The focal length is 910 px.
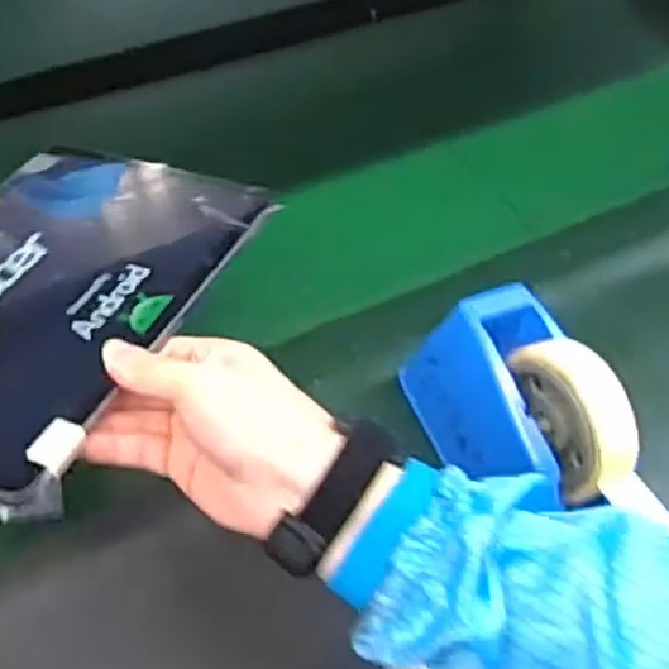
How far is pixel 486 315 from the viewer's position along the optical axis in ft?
1.856

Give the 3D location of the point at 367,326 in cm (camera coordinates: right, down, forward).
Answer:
(2.3, -0.6, 67.7)

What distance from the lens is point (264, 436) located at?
0.383 metres

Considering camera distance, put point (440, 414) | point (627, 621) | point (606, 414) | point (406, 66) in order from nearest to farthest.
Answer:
point (627, 621) < point (606, 414) < point (440, 414) < point (406, 66)

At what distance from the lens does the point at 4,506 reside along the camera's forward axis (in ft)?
1.227

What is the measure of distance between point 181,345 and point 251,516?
100 mm

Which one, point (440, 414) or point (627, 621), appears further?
point (440, 414)

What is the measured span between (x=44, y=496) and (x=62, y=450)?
23mm

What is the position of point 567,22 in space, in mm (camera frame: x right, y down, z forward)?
(258, -352, 1062)

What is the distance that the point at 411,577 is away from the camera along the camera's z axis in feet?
1.212

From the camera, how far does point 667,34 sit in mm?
1052

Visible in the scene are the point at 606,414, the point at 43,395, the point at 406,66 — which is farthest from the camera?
the point at 406,66

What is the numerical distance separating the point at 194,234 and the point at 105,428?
136 millimetres

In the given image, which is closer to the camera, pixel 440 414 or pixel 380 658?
pixel 380 658

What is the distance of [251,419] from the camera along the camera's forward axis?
0.388m

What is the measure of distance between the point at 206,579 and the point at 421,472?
17.6 centimetres

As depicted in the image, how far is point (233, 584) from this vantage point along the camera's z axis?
49.9cm

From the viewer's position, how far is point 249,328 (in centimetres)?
66.0

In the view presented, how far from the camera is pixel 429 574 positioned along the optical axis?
0.367 metres

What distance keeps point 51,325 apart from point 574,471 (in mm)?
310

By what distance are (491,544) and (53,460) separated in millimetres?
182

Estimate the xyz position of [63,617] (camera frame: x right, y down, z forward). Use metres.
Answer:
(-0.141, 0.148, 0.466)

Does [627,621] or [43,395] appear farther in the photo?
[43,395]
